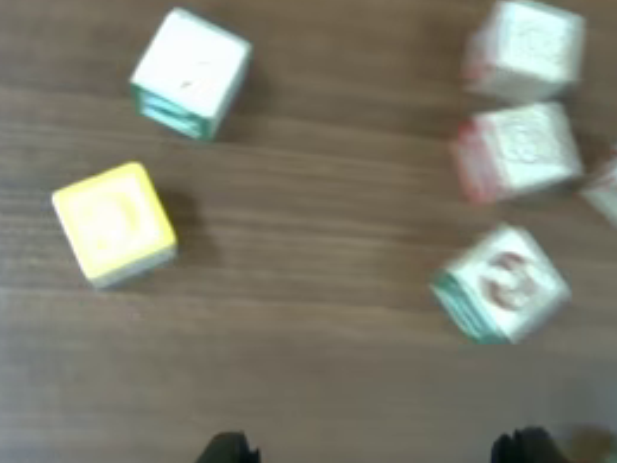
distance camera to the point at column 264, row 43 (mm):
302
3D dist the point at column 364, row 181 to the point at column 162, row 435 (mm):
116
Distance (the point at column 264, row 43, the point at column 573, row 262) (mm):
151
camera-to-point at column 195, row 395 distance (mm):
272
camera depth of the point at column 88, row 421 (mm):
265
